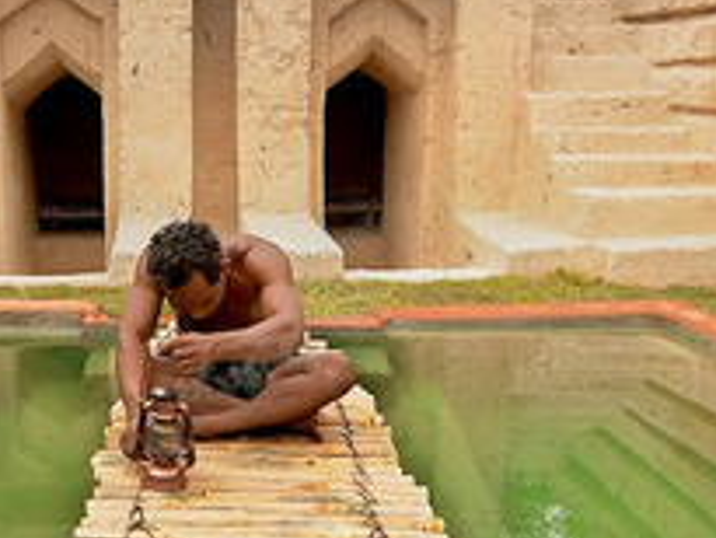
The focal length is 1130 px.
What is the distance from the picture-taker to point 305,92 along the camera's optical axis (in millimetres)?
9895

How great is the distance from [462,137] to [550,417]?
481 cm

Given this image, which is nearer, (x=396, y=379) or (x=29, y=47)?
(x=396, y=379)

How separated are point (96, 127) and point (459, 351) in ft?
30.7

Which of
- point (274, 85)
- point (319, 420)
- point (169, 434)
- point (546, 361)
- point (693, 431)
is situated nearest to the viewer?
point (169, 434)

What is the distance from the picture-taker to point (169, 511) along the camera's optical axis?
3305 mm

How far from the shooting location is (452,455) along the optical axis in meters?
5.18

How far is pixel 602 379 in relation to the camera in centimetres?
644

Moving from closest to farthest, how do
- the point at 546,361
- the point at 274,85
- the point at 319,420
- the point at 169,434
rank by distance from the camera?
the point at 169,434 < the point at 319,420 < the point at 546,361 < the point at 274,85

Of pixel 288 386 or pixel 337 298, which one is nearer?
pixel 288 386

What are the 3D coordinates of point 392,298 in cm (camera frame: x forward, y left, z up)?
(768, -22, -21)

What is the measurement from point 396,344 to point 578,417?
1.39 m

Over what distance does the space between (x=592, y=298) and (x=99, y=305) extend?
329 cm

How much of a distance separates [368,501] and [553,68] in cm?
752

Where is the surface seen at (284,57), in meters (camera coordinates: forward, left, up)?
(9.79, 0.65, 1.79)

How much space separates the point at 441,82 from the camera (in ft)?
34.7

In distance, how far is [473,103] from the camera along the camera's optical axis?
1020cm

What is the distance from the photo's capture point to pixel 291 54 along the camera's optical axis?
9.80 metres

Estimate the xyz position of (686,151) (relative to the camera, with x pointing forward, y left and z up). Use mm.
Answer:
(9601, -2586, 912)

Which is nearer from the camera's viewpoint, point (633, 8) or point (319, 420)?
point (319, 420)

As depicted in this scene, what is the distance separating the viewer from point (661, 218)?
28.9ft

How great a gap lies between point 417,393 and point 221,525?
9.37ft

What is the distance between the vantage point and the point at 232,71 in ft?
35.6
